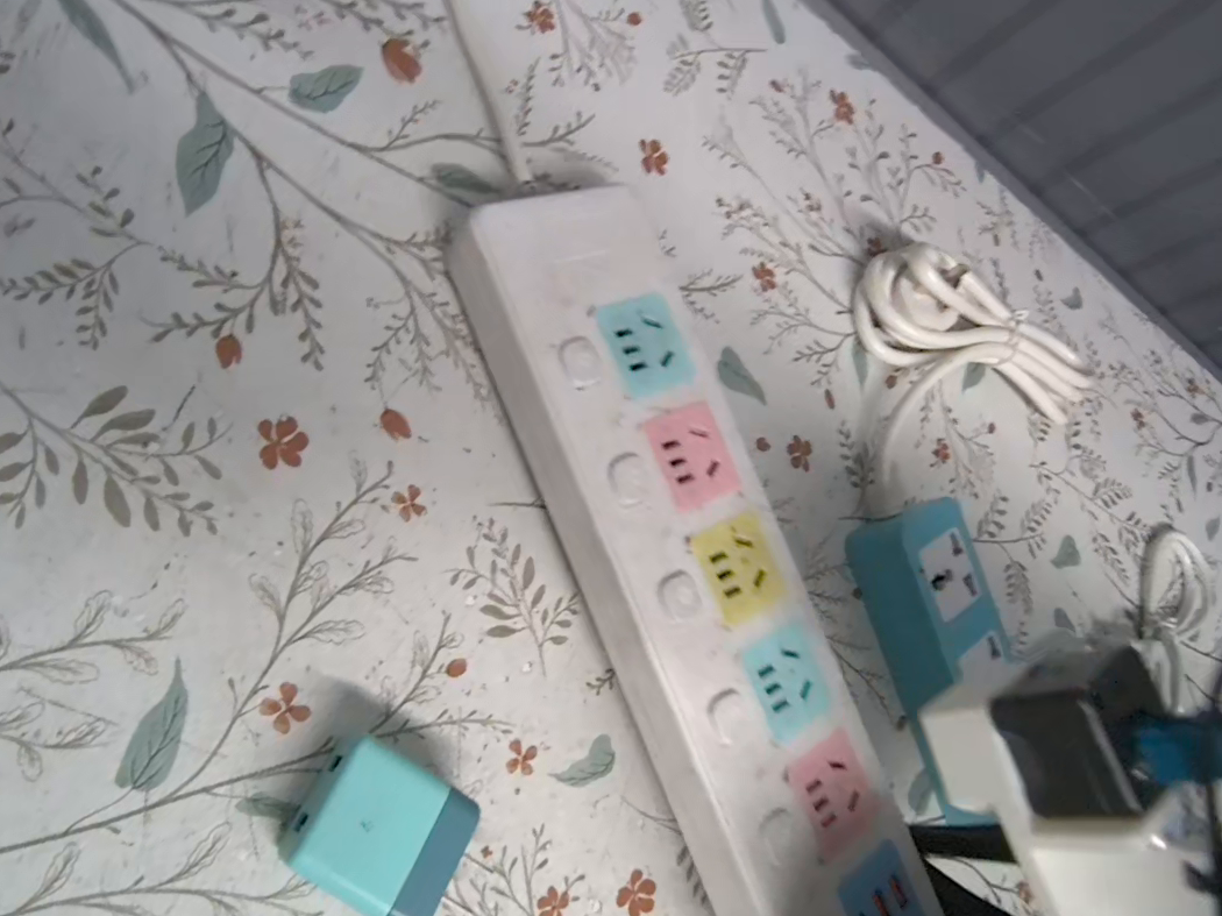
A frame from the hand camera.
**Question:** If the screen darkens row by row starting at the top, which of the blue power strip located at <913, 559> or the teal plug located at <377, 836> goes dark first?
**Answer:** The blue power strip

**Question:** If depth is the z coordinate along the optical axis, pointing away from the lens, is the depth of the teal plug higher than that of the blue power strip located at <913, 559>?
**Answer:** No

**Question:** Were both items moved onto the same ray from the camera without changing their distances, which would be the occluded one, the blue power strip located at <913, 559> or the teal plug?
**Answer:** The blue power strip

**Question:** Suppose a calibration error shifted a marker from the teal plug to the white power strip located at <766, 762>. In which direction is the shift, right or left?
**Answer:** Right

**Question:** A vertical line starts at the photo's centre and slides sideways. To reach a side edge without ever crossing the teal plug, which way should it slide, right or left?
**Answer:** Right

